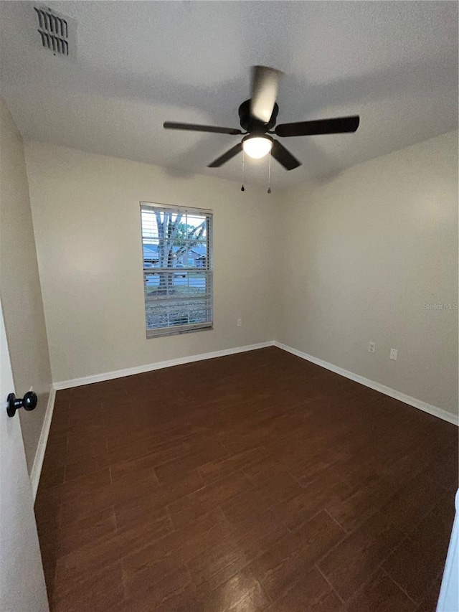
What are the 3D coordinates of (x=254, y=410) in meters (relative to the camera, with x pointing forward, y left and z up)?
(2.39, -0.24, -1.00)

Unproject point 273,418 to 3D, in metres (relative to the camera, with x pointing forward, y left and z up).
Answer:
(2.26, -0.40, -1.02)

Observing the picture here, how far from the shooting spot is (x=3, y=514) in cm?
64

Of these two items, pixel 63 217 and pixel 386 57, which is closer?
pixel 386 57

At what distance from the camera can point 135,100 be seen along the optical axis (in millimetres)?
1772

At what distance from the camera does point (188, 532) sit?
50.9 inches

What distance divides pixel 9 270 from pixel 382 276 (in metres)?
3.23

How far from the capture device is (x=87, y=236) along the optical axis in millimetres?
2695

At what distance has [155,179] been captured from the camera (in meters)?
2.97

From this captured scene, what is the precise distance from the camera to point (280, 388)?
2805 mm

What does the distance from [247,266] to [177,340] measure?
4.90 ft

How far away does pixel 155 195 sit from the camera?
2.99 meters

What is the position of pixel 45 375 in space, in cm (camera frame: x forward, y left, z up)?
(233, 172, -65)

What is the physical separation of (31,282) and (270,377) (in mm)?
2626

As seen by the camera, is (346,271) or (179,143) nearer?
(179,143)

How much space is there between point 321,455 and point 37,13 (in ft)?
9.89

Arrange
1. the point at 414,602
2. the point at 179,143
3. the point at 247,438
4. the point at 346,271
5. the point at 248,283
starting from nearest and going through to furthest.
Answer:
the point at 414,602 < the point at 247,438 < the point at 179,143 < the point at 346,271 < the point at 248,283

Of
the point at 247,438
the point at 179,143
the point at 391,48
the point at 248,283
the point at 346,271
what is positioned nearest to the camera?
the point at 391,48

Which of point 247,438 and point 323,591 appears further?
point 247,438

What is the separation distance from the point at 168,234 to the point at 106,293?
104cm

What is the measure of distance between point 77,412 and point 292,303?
301 centimetres

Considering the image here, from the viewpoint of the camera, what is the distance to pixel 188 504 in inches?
56.8

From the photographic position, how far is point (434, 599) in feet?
3.43
